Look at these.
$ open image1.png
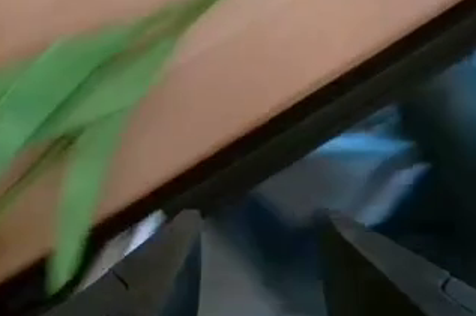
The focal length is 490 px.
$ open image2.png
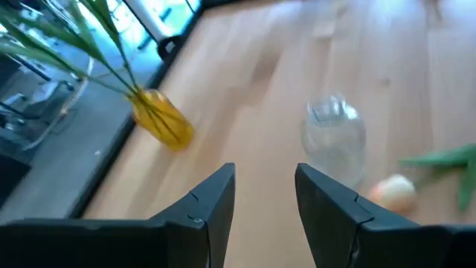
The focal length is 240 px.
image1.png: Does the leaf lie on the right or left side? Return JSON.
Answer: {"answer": "left"}
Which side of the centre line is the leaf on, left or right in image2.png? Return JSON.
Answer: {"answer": "right"}
